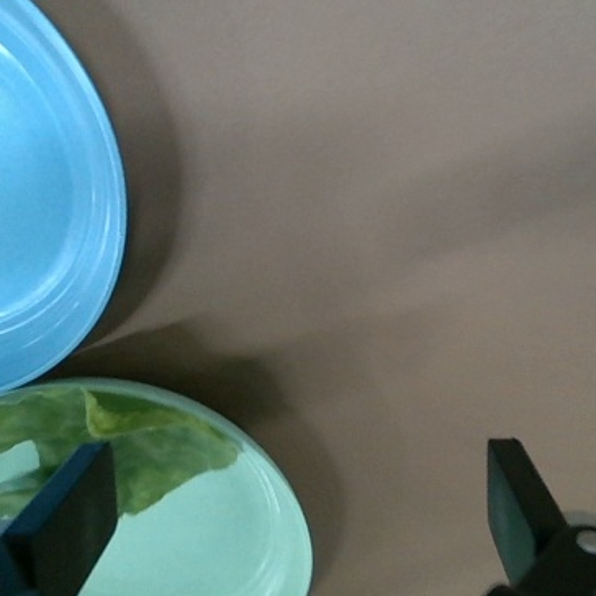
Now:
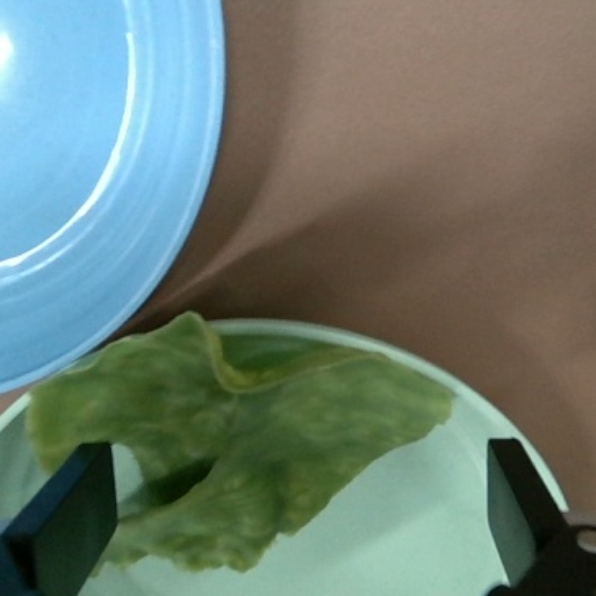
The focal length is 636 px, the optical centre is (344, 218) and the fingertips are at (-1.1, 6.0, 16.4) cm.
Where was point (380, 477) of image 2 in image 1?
[201, 485]
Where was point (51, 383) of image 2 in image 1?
out of view
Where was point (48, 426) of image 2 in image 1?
out of view
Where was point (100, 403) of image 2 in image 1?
[17, 419]
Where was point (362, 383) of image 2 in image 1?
[188, 431]
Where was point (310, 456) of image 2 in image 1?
[153, 467]
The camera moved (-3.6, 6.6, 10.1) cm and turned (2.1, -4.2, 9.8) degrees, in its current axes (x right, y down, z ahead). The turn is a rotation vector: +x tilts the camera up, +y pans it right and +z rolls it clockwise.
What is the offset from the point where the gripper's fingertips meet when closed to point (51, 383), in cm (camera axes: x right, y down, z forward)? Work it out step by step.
Same point in image 1: out of view, so can't triangulate
Estimated depth ~ 16.9 cm
Right of the camera = (x - centre x) * depth / focal length = (51 - 344) * 16.9 / 636 = -7.8 cm
Down from the camera = (y - centre y) * depth / focal length = (383 - 218) * 16.9 / 636 = 4.4 cm
From the fingertips = (right, down, depth) - fingertips = (-7.8, 4.4, 16.9) - (-1.1, 6.0, 16.4) = (-6.7, -1.6, 0.5) cm
Would closing now pinch that exact spot? no
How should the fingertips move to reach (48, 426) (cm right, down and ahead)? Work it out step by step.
Same point in image 1: out of view, so can't triangulate
Estimated depth ~ 17.2 cm
Right of the camera = (x - centre x) * depth / focal length = (48 - 344) * 17.2 / 636 = -8.0 cm
Down from the camera = (y - centre y) * depth / focal length = (426 - 218) * 17.2 / 636 = 5.6 cm
From the fingertips = (right, down, depth) - fingertips = (-8.0, 5.6, 17.2) - (-1.1, 6.0, 16.4) = (-6.9, -0.4, 0.8) cm
Would closing now pinch that exact spot? no
